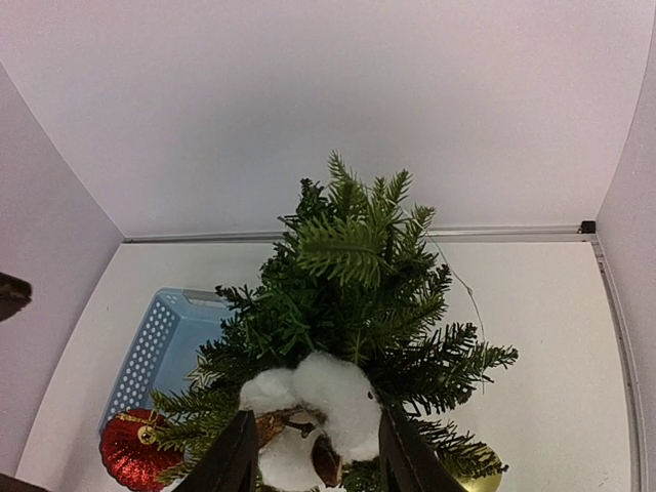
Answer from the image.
Q1. How far does the cotton ornament near (333, 405) sit from the spot at (582, 111) (m)? Just the number.
A1. 0.548

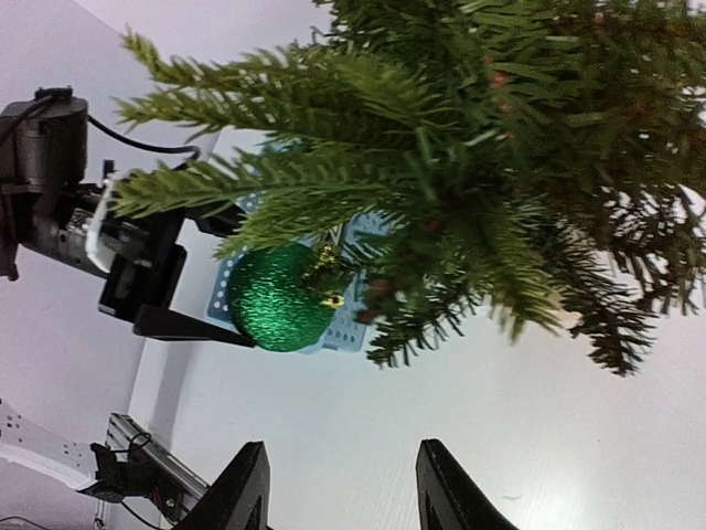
Q2. How far does the spot at (280, 77) sit from the spot at (658, 286) (m)? Just the number.
A2. 0.118

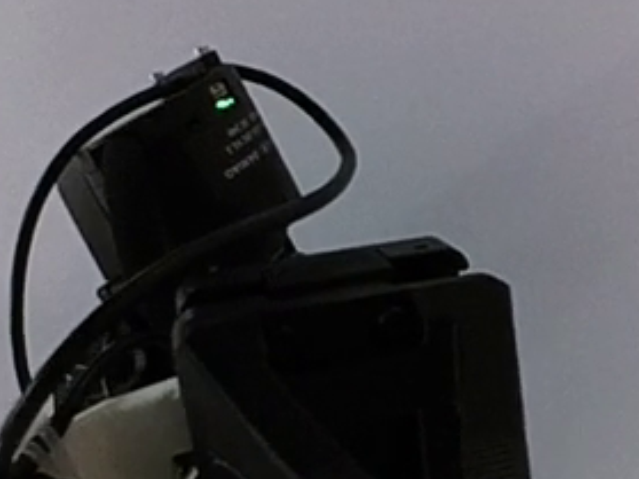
Q3. How far does the spot at (88, 269) sit from the spot at (319, 46) (m)? Just the number.
A3. 0.270

